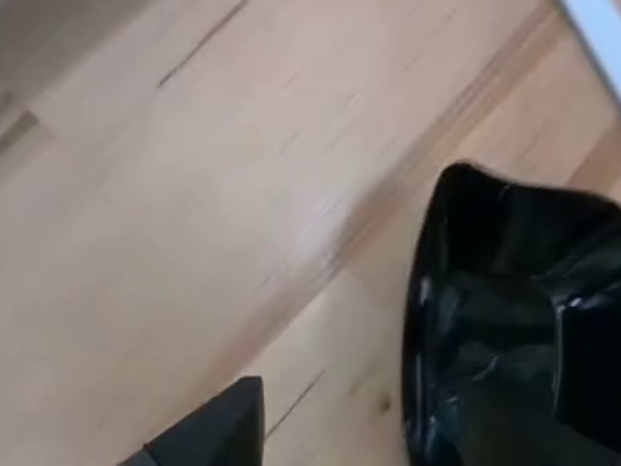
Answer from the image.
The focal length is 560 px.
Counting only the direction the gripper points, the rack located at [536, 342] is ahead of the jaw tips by 28 millimeters.
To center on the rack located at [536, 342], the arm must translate right.
